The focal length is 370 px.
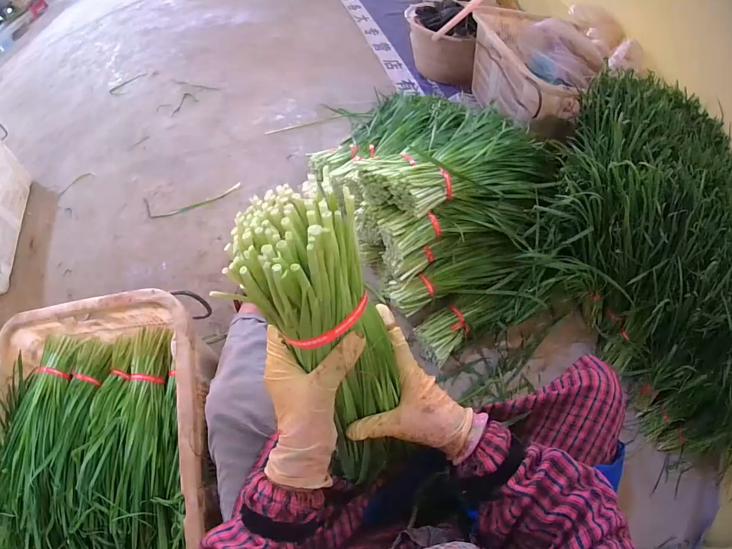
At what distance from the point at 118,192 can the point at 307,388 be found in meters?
1.12

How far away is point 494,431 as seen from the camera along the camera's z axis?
33.9 centimetres

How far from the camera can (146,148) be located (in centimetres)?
110.0

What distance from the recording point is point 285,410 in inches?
11.72

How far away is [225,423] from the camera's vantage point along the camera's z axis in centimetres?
40.7

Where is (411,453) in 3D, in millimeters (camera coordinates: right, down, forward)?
(67, 220, 421)

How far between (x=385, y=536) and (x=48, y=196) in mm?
1582

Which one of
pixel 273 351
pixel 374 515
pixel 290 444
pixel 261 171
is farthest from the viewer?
pixel 261 171

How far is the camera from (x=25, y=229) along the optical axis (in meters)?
0.98

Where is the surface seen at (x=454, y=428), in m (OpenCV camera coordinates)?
(0.096, 0.152, 0.345)

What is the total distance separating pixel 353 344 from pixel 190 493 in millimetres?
327

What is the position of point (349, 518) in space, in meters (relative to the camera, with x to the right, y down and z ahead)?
(-0.003, 0.294, 0.378)

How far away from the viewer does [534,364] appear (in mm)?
831

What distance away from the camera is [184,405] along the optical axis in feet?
1.44

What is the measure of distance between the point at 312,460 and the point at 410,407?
0.379ft

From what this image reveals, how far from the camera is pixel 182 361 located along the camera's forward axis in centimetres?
46.3

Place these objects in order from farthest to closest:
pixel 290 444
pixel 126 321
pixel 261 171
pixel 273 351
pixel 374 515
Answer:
pixel 261 171 → pixel 126 321 → pixel 374 515 → pixel 273 351 → pixel 290 444

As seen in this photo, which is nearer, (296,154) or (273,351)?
(273,351)

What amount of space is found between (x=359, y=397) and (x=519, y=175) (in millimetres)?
651

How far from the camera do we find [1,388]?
0.43 meters

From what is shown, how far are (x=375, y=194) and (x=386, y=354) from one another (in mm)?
449

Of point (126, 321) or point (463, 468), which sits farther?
point (126, 321)
